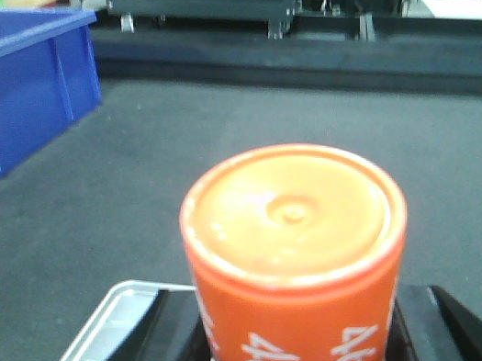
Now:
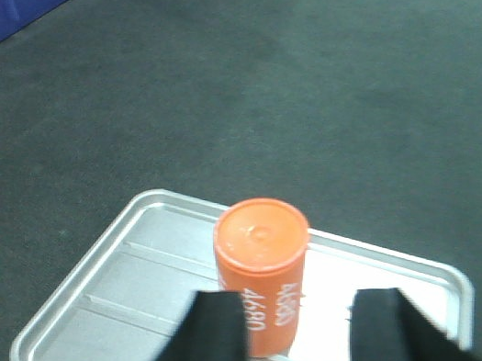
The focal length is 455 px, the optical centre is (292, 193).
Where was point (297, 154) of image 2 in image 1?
hidden
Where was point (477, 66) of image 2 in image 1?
hidden
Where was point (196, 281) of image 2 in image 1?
hidden
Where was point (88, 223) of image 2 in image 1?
[78, 312]
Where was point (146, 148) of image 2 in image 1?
[115, 253]
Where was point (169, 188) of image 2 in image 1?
[136, 279]
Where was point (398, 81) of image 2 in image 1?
hidden
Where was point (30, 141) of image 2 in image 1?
[24, 260]
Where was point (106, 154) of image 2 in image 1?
[85, 262]
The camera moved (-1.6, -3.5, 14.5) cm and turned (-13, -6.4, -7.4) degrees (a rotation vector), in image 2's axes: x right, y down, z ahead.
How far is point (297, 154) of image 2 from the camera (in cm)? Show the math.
Same point in image 1: hidden, so can't triangulate
Depth by eye ~ 38.3 cm
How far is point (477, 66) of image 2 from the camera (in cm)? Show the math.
Same point in image 1: hidden, so can't triangulate
Depth by eye ~ 50.2 cm
